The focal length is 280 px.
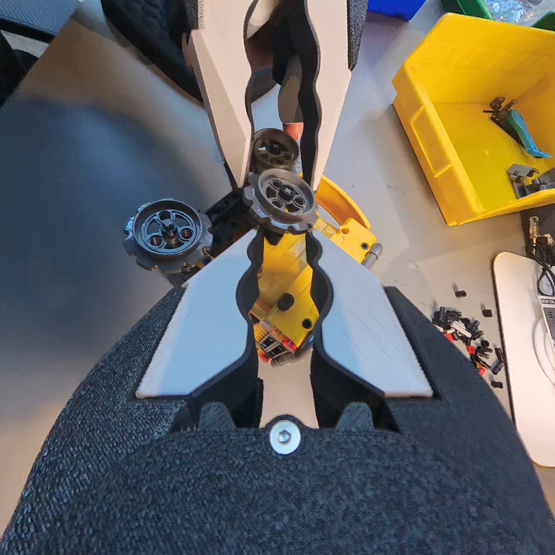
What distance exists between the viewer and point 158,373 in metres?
0.07

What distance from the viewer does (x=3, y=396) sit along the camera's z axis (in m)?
0.19

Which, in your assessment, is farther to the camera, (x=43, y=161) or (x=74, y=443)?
(x=43, y=161)

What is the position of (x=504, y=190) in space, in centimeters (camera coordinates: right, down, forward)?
(32.1, -12.5, 36.9)

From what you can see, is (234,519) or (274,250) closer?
(234,519)

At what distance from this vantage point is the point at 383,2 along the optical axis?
0.38 metres

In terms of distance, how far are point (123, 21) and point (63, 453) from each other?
1.197ft

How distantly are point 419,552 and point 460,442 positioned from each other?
0.02 m

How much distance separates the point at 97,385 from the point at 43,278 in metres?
0.19

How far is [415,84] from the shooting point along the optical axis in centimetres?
29.7

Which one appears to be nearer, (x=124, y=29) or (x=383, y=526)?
(x=383, y=526)

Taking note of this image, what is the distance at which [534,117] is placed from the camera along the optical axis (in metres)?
0.41

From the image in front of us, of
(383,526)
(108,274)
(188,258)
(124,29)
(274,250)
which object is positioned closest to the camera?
(383,526)

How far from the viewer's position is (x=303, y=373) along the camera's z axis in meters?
0.24

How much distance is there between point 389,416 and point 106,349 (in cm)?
20.6

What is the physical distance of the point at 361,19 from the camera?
0.429ft

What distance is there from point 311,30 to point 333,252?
0.354ft

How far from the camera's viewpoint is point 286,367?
237 millimetres

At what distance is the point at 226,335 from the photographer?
0.08 m

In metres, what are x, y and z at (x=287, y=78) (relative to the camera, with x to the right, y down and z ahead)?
(0.007, -0.120, 0.157)

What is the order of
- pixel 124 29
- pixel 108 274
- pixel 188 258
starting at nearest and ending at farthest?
pixel 188 258, pixel 108 274, pixel 124 29

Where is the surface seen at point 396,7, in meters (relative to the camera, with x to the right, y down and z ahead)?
(0.185, -0.420, 0.390)

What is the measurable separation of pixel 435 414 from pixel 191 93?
1.072 feet
